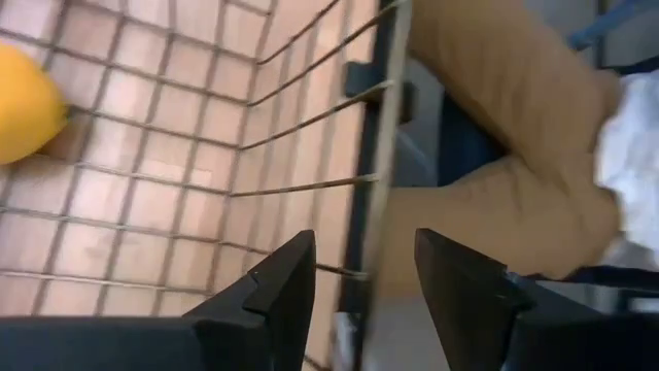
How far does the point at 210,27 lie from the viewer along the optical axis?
20.7 cm

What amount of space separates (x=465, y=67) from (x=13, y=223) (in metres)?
0.65

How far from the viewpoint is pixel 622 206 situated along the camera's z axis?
21.98 inches

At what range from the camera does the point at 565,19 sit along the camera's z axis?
126.0cm

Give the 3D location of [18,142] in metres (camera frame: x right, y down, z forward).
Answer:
(-0.138, -0.020, 0.145)

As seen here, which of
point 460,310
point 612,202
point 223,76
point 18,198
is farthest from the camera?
point 612,202

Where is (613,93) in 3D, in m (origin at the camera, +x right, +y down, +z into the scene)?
(0.529, -0.180, 0.621)

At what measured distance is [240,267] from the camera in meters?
0.20

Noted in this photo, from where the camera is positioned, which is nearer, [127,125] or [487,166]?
[127,125]

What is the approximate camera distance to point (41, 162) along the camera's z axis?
16.7 cm

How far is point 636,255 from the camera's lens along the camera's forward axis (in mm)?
597

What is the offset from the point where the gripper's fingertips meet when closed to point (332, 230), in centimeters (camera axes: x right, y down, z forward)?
(-1.0, 0.9, 11.5)

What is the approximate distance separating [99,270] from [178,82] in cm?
11.2

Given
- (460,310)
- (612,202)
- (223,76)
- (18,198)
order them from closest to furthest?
(460,310) < (18,198) < (223,76) < (612,202)

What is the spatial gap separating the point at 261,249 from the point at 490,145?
0.60 m

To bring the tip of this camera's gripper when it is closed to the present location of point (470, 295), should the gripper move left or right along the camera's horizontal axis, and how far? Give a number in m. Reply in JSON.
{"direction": "right", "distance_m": 0.019}

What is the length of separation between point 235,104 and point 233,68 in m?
0.02

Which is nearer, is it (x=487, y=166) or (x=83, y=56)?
(x=83, y=56)

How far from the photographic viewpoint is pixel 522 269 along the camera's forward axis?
0.56 meters

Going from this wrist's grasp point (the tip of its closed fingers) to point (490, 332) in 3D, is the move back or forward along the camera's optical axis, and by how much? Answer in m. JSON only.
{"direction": "back", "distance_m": 0.047}

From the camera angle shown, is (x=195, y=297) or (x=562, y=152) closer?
(x=195, y=297)

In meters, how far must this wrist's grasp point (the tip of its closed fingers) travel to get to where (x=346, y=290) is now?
0.12

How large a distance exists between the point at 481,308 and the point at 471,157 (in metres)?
0.66

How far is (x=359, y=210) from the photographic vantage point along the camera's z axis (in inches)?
9.21

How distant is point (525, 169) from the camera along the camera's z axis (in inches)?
23.46

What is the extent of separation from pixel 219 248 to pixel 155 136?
7.4cm

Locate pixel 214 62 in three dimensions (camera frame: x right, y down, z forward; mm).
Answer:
(-73, -78, 206)
